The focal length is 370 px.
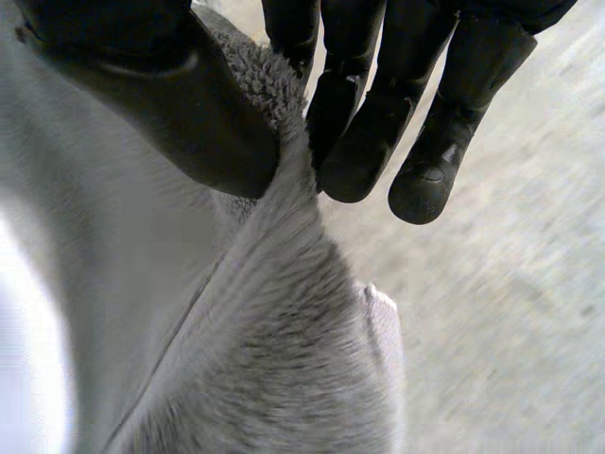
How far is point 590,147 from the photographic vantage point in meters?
0.549

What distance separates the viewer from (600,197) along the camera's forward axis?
525 mm

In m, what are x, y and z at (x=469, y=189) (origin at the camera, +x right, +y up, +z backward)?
(0.258, 0.052, -0.564)

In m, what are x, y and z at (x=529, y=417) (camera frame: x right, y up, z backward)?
(0.291, -0.244, -0.465)

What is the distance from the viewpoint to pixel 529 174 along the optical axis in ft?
1.817

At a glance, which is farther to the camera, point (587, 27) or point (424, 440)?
point (587, 27)

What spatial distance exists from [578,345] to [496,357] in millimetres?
101

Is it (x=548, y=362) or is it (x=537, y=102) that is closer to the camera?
(x=548, y=362)

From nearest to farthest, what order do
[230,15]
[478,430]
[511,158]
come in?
1. [478,430]
2. [511,158]
3. [230,15]

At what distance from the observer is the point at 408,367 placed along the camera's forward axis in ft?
1.665

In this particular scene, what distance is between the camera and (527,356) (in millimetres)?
485

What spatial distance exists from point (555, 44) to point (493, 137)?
0.658 ft

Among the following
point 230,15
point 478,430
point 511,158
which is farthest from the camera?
point 230,15

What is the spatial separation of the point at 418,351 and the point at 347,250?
0.174 metres

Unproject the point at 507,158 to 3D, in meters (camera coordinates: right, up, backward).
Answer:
(0.318, 0.100, -0.567)

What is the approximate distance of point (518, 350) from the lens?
489mm

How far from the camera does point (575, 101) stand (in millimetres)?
574

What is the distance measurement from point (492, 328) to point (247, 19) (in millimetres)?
708

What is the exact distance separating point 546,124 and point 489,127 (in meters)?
0.084

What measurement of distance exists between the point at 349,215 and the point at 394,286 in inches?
5.05

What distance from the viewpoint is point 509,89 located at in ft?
1.972

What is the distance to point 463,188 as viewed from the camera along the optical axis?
56.6 centimetres

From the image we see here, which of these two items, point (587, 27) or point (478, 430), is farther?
point (587, 27)
